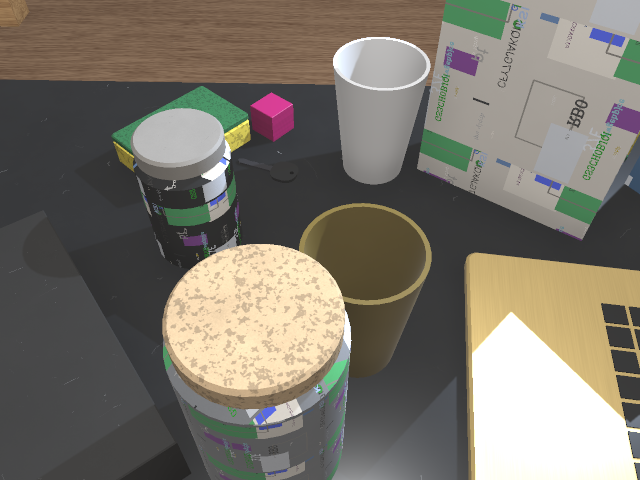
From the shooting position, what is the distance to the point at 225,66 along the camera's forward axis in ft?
6.934

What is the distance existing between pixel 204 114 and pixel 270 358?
8.77 inches

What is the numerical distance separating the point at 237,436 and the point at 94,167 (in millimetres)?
360

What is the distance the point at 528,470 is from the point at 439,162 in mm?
262

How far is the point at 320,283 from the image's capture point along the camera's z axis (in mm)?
256

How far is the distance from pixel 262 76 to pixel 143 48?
500mm

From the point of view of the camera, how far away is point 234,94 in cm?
59.9

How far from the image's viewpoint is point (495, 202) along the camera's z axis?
1.620ft

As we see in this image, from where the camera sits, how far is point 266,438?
0.245 meters

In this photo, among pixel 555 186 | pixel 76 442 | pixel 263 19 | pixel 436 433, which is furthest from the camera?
pixel 263 19

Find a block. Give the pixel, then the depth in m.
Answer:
[272, 116], 0.528 m

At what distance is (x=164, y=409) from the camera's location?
37.2 cm

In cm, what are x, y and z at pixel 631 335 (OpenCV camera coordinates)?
(21.3, 6.5, 39.4)

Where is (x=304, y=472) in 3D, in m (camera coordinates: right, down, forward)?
(-0.008, 0.117, 0.290)

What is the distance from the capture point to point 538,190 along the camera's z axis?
0.460 m

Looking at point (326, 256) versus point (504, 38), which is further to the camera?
point (504, 38)

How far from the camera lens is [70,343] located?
13.73 inches

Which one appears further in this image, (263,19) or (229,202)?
(263,19)
